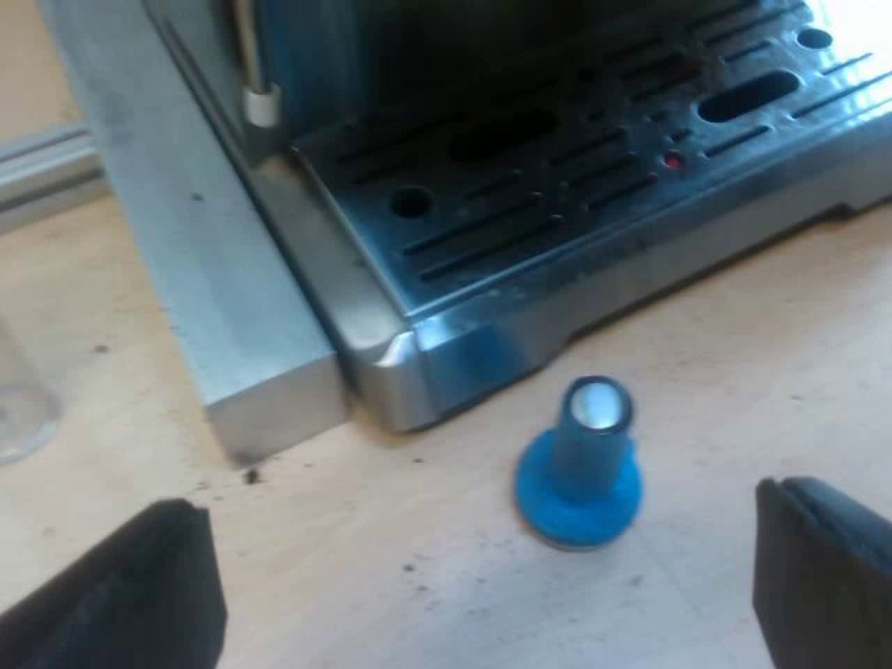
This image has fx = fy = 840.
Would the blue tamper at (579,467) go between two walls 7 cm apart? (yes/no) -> Yes
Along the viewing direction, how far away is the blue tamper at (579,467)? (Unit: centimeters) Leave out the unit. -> 29.8
